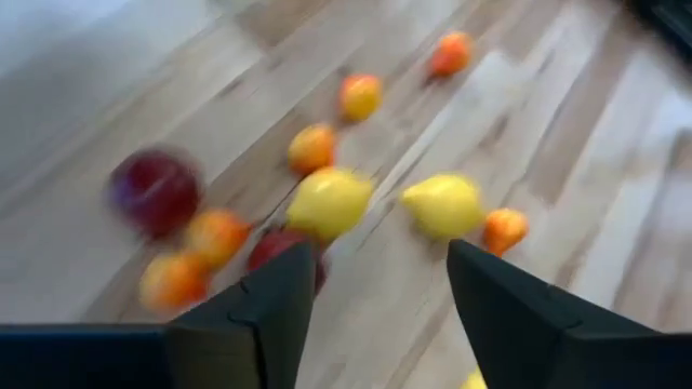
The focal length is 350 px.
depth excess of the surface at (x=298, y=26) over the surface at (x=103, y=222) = 0.074 m.
